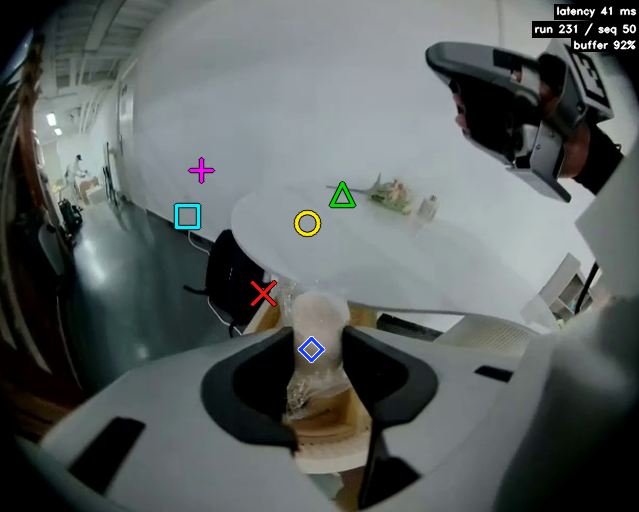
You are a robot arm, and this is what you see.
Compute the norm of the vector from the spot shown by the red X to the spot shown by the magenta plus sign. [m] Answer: Approx. 0.958 meters.
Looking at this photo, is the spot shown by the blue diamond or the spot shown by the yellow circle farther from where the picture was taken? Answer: The spot shown by the yellow circle.
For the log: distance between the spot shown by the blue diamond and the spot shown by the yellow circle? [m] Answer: Approx. 0.243 meters.
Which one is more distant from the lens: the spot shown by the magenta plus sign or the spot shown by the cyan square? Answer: The spot shown by the cyan square.
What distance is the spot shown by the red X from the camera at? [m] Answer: Approx. 0.861 meters.
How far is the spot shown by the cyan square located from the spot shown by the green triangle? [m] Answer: Approx. 1.436 meters.
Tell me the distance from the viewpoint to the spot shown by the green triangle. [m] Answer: Approx. 0.567 meters.
